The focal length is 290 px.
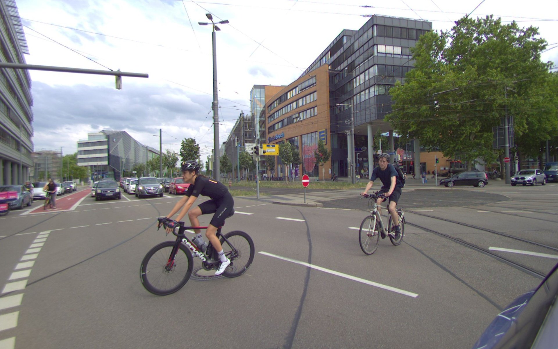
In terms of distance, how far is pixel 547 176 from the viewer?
29917mm

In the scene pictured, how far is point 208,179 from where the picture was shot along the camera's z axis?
396 cm

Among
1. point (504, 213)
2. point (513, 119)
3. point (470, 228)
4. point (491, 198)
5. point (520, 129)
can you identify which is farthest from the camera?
point (520, 129)

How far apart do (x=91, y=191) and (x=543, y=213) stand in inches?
1215

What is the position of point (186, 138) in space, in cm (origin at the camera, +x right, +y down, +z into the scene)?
(-1013, -356, 3285)

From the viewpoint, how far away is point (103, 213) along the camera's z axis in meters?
13.0

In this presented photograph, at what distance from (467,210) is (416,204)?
2459 millimetres

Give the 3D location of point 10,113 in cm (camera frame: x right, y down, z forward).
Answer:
(-3383, -708, 3683)

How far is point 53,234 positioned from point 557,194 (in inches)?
936

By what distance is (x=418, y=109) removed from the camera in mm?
36882

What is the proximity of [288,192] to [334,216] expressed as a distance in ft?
49.4

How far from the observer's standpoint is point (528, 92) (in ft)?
109

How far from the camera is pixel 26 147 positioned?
51.5m

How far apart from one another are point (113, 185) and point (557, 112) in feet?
178

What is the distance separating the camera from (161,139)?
49.9m

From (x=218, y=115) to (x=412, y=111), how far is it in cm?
2526

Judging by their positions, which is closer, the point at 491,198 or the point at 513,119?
the point at 491,198

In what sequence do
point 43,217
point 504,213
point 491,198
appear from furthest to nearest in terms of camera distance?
1. point 491,198
2. point 43,217
3. point 504,213

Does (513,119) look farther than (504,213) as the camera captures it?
Yes

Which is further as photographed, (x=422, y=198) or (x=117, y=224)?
(x=422, y=198)

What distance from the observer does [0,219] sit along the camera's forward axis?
12.5 metres

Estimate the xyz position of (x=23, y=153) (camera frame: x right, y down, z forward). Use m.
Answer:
(-42.17, -2.89, 48.29)

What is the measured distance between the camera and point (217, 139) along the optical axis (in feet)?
79.4
